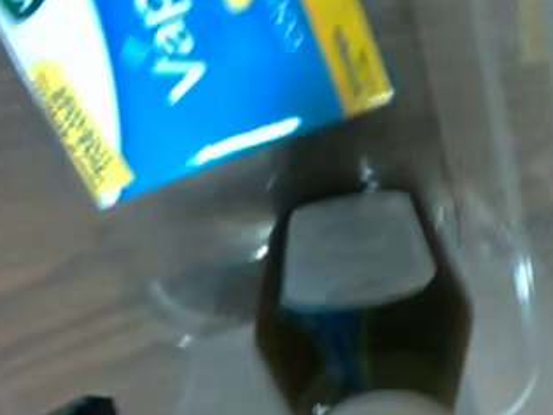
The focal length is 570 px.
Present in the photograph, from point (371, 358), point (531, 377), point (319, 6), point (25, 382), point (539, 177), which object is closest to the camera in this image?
point (371, 358)

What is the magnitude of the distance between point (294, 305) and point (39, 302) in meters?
0.12

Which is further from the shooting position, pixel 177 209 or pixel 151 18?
pixel 177 209

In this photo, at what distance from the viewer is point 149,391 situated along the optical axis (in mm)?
221

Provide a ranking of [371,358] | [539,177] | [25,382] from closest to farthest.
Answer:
[371,358], [539,177], [25,382]

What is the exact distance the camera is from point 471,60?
164 millimetres

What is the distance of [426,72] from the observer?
0.17 m

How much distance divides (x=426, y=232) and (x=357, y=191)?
0.04 meters

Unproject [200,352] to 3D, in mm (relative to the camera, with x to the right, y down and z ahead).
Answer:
(-27, 53, 212)

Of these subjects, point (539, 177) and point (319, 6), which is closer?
point (319, 6)

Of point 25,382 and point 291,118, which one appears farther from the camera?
point 25,382

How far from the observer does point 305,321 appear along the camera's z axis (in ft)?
0.40

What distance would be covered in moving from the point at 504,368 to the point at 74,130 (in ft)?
0.54

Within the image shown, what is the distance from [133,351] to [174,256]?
42 millimetres

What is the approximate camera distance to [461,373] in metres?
0.11

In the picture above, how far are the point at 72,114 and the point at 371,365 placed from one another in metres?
0.09

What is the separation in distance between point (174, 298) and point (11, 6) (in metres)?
0.10

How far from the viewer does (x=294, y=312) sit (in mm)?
125

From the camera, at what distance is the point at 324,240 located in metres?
0.15

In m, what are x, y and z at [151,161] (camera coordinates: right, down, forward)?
(-0.030, -0.011, 0.150)

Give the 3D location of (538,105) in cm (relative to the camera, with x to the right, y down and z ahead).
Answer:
(8.1, -3.2, 16.6)

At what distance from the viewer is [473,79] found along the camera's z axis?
0.17m

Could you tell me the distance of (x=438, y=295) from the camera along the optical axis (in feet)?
0.40
